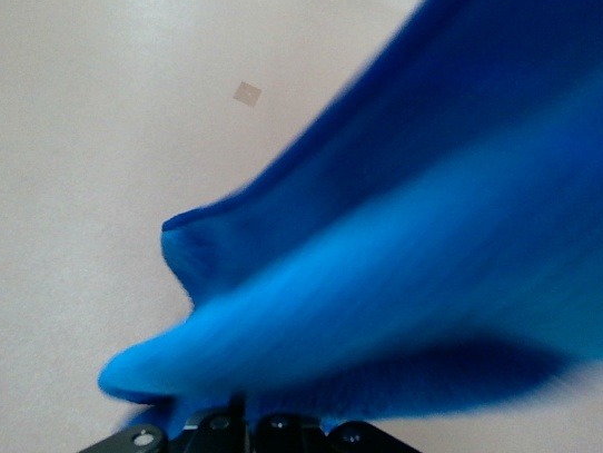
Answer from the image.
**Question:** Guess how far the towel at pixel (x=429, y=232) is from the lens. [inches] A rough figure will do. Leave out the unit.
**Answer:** 5

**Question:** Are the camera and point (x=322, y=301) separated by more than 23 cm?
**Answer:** No

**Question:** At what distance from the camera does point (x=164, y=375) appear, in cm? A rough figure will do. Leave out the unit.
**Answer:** 14

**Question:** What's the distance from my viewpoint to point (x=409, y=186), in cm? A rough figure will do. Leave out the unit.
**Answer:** 14

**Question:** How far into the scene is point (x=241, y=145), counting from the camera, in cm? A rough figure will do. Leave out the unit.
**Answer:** 43

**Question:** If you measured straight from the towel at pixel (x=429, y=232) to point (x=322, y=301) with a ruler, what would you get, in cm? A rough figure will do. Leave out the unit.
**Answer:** 3

